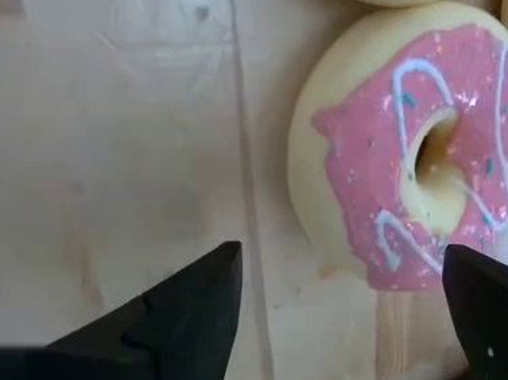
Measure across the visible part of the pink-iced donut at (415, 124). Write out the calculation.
True span: about 7.4 cm
Opposite edges: (380, 288), (441, 3)
Span in pixels = sqrt((441 - 380)^2 + (288 - 3)^2) = 291 px
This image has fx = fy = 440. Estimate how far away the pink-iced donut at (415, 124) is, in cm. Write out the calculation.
Depth = focal length * true span / span in pixels = 440 * 7.4 / 291 = 11.2 cm
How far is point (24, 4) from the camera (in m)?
0.084
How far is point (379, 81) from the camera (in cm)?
9.8
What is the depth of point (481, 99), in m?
0.114
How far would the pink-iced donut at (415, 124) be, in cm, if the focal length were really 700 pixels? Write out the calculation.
Depth = focal length * true span / span in pixels = 700 * 7.4 / 291 = 17.8 cm
